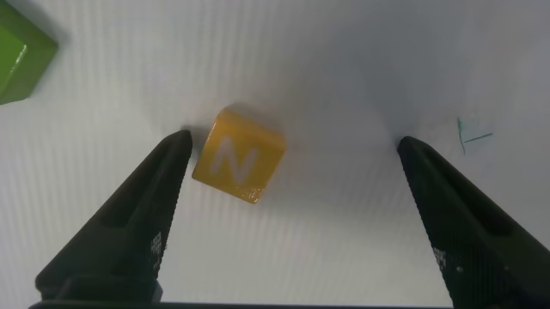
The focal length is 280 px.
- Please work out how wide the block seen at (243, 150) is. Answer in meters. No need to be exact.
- ~0.03 metres
